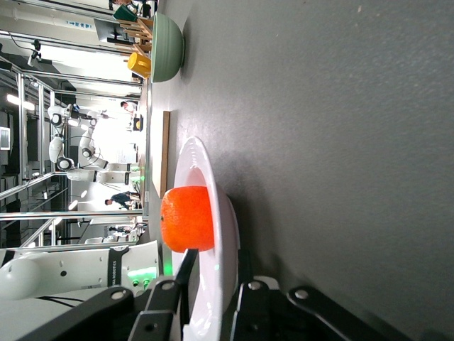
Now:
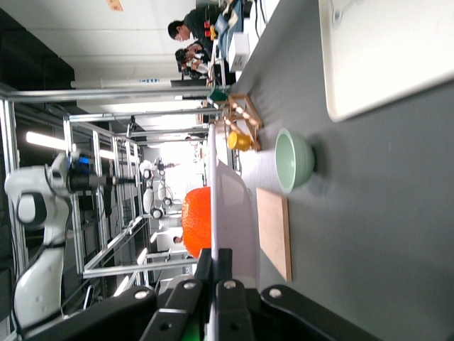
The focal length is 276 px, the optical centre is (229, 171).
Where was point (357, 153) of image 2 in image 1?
[203, 12]
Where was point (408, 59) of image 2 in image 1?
out of view
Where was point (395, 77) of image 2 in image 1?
out of view
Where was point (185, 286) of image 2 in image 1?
on the gripper
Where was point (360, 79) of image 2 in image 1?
out of view
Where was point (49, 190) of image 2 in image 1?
out of view
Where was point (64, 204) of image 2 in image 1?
out of view
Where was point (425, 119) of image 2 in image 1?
out of view
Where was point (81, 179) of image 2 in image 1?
out of view
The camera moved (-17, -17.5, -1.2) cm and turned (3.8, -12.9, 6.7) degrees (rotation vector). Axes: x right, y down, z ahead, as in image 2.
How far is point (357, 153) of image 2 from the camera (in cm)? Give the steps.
Same point in image 1: (203, 12)
Lens distortion: small
Without the rotation = (203, 12) rotated by (-3.8, 12.9, -6.7) degrees = (248, 36)
Shift in y = 36 - 153 = -117 px
Pixels from centre = 36 - 171 = -135 px
Depth = (focal length * move down - pixels from centre * move ahead) / shift = (276 * (-17.5) - (-135) * (-1.2)) / (-117) = (-4830 - 162) / (-117) = -4992 / (-117) = 42.7 cm
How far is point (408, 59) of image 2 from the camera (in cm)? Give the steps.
Same point in image 1: out of view, so can't triangulate
Depth by eye ≈ 30.6 cm
